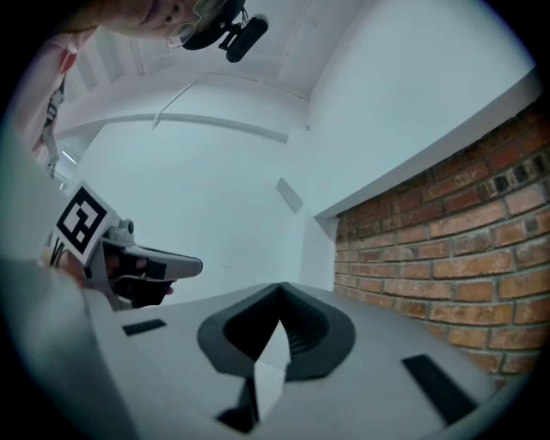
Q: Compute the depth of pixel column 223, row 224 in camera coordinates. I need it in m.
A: 0.742
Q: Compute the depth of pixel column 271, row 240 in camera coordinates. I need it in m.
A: 0.795
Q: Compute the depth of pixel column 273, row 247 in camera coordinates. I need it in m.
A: 0.785
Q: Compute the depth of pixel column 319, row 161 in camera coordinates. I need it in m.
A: 0.776
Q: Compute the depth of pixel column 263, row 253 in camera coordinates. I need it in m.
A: 0.759
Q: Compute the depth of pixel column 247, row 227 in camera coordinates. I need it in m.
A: 0.777
